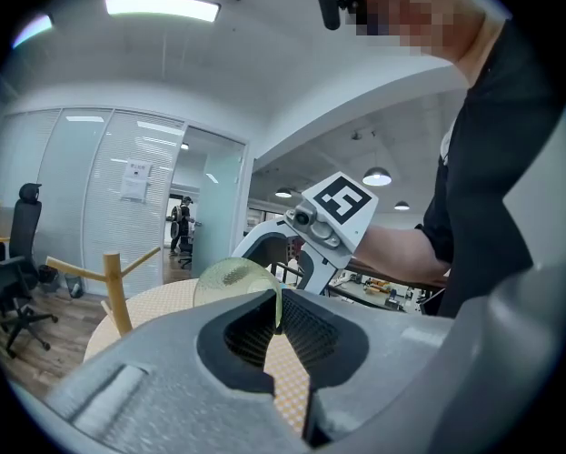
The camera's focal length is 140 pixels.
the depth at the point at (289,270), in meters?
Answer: 1.258
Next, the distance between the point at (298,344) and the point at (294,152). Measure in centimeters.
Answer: 377.9
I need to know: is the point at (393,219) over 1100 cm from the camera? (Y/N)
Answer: N.
